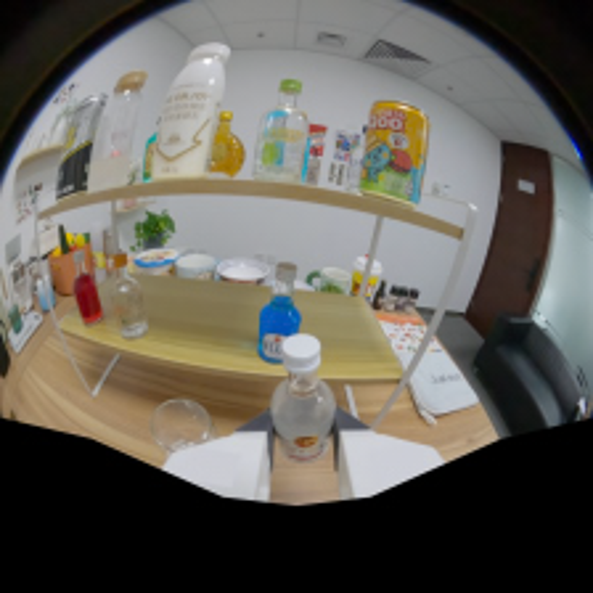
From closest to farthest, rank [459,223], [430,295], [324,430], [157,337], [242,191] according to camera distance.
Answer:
[324,430] → [242,191] → [157,337] → [459,223] → [430,295]

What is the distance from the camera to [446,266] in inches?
84.63

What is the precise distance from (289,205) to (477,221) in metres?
2.126

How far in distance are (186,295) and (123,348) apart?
13.9 centimetres

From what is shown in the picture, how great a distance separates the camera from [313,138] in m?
1.555

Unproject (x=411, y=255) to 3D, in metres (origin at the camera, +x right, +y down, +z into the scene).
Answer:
(1.146, -0.426, 2.083)

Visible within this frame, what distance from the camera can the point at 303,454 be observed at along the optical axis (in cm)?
11.3

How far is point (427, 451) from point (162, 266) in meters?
0.663

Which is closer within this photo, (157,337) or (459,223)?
(157,337)

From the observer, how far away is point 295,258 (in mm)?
2060

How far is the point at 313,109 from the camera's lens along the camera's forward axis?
1.431 metres

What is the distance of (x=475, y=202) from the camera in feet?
5.922

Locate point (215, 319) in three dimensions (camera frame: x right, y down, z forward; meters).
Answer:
(-0.103, 0.027, 0.282)

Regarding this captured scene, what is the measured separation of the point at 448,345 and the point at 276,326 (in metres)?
2.256

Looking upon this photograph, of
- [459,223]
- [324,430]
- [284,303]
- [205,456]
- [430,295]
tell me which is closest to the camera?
[205,456]

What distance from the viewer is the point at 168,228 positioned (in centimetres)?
126.0

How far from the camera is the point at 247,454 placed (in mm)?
74

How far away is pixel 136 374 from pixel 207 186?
38.9 centimetres

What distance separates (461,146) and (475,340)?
7.078 feet

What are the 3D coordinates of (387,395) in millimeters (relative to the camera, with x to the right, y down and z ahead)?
(178, 191, 399)

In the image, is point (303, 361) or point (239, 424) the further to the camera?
point (239, 424)

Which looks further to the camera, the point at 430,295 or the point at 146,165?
the point at 430,295

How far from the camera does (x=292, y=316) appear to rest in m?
0.210
